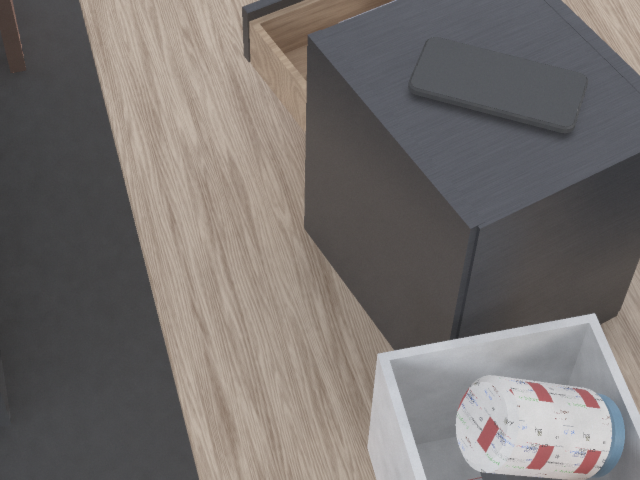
Q1. What's the depth of the jar seen at x=538, y=429 in this frame?
A1. 0.979m

Q2. The spot at pixel x=26, y=195 nearer to the lens than the spot at pixel x=504, y=138?
A2. nope

Q3. Is the gap between the camera and the spot at pixel x=539, y=235 smaller than 0.5m?
A3. nope

Q4. How far apart are the spot at pixel x=26, y=195 and the jar seen at x=538, y=429 in real space, point to point?
A4. 1.442m

Q5. Quick one: depth of the spot at pixel x=378, y=1?
A5. 1.406m

Q6. Camera distance of the spot at pixel x=438, y=378?
A6. 1.115m

Q7. Please report the distance between the lens and the spot at pixel x=218, y=336.
A7. 1.283m

Q8. What's the range from the camera to the spot at pixel x=456, y=444?
A8. 1.209m

